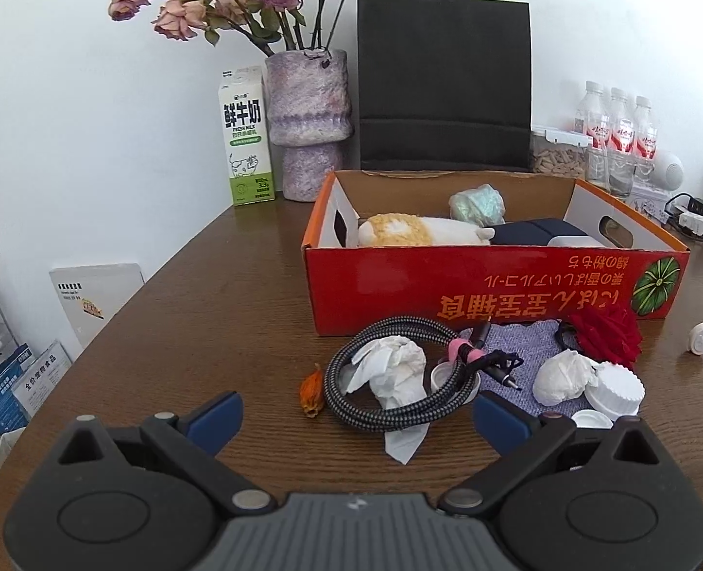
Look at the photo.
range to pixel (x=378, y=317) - 250 mm
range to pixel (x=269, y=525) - 49 mm
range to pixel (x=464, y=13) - 395 mm
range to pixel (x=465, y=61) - 430 mm
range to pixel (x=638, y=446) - 66 mm
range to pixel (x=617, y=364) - 180 mm
